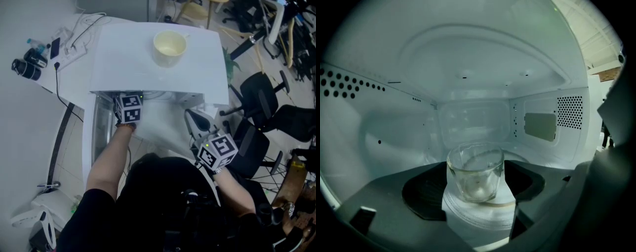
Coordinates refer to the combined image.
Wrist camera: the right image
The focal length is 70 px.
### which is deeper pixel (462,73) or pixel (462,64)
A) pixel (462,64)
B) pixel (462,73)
B

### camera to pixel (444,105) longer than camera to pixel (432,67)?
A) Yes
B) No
A

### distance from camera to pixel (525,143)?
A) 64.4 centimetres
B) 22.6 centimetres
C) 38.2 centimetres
B

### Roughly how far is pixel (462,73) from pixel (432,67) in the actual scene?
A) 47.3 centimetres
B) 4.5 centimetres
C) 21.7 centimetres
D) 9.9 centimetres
B

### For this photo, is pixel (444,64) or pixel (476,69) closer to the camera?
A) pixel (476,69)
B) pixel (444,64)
B

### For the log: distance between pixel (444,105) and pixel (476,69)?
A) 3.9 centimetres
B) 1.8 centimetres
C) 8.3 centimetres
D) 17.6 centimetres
D

